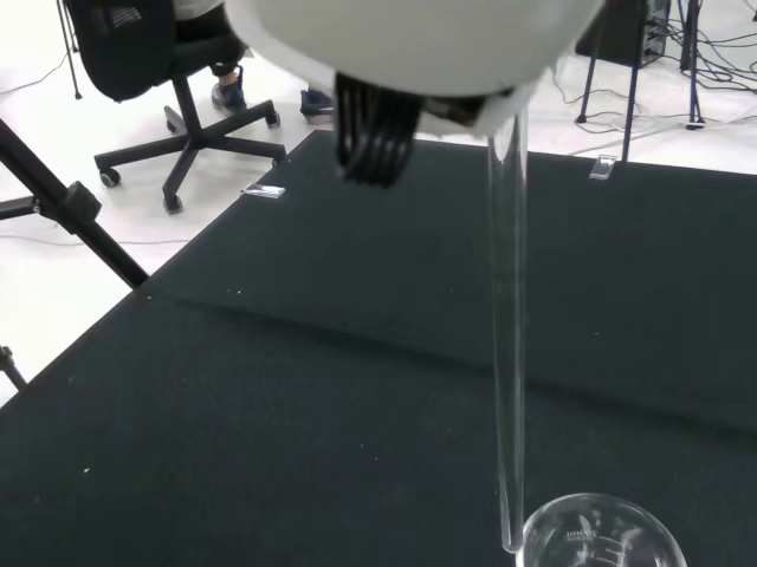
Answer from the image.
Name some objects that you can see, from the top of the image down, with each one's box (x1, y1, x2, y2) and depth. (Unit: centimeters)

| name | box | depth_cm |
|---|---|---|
| black office chair | [66, 0, 286, 214] | 186.6 |
| black tripod | [0, 120, 148, 288] | 61.2 |
| black tripod | [0, 345, 26, 391] | 159.9 |

